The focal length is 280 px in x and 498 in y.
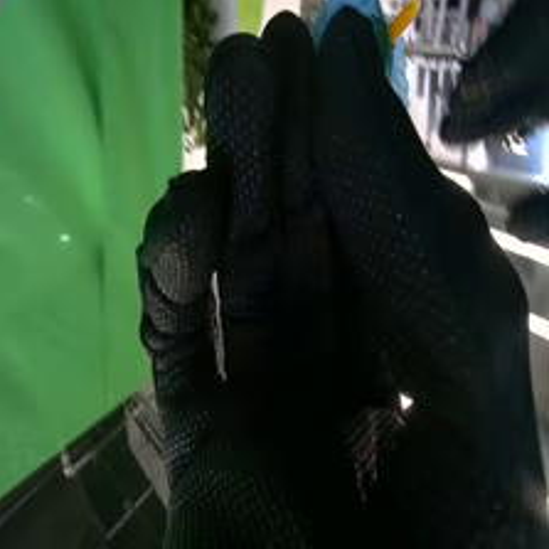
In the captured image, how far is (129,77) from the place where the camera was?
3.912ft

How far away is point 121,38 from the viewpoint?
1145 millimetres

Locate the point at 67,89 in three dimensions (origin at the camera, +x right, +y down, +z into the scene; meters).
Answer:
(-0.780, -0.392, 1.041)

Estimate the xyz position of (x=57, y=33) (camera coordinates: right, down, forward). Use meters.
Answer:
(-0.773, -0.485, 0.986)

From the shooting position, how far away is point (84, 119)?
110.2 centimetres

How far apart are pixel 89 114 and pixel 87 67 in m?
0.099

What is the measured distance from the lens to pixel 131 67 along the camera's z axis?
1194 mm

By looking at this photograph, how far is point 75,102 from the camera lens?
106.5cm

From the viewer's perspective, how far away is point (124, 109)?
120.1 cm

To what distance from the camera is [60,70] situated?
1.010 m

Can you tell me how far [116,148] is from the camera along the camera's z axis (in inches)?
47.73

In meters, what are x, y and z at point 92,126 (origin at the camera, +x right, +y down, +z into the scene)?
(-0.743, -0.339, 1.127)

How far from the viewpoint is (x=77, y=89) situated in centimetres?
106.4
